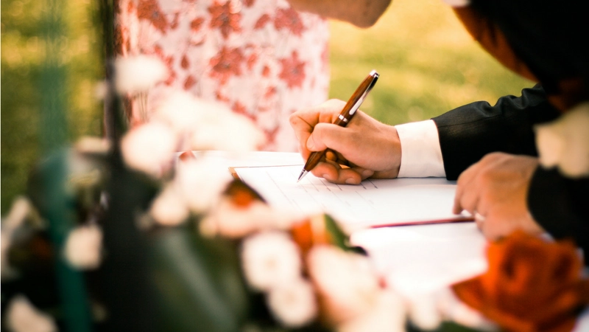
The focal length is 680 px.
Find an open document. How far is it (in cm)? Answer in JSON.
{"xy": [357, 198], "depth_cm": 62.8}
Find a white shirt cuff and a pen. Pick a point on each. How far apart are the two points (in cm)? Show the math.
White shirt cuff: at (420, 150), depth: about 69.0 cm
Pen: at (344, 117), depth: about 69.0 cm
Gap across the image: about 8.4 cm
Depth gap = 69.0 - 69.0 = 0.0 cm
Total distance = sqrt(gap across the image^2 + depth gap^2) = sqrt(8.4^2 + 0.0^2) = 8.4 cm
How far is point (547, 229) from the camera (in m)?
0.502
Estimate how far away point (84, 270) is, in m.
0.438
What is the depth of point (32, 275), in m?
0.445
